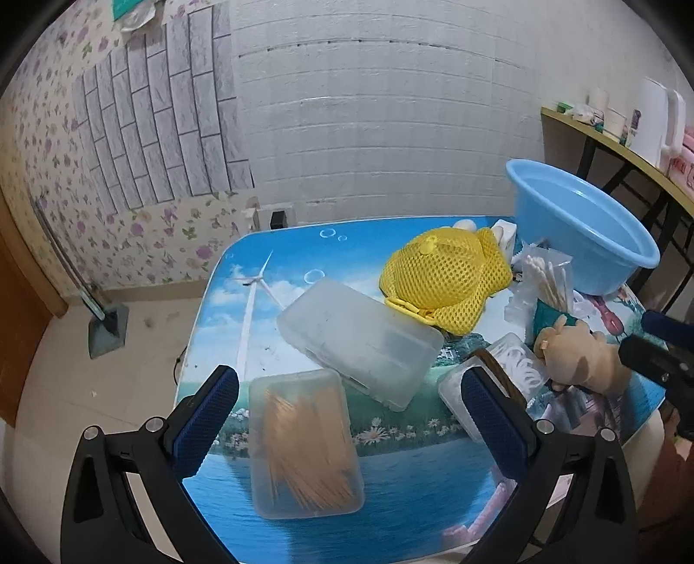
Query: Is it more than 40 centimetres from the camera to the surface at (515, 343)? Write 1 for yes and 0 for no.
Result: 0
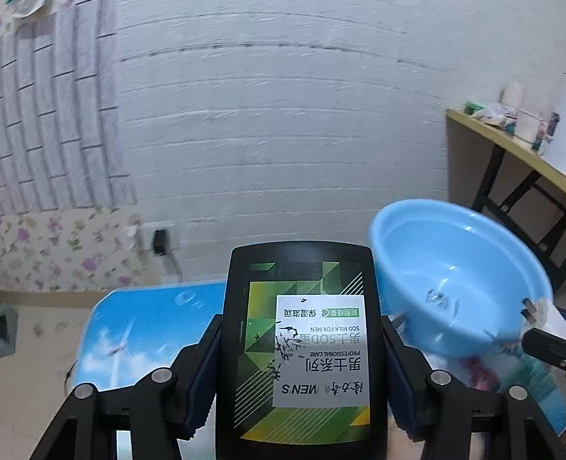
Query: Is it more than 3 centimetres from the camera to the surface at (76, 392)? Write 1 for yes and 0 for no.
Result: 1
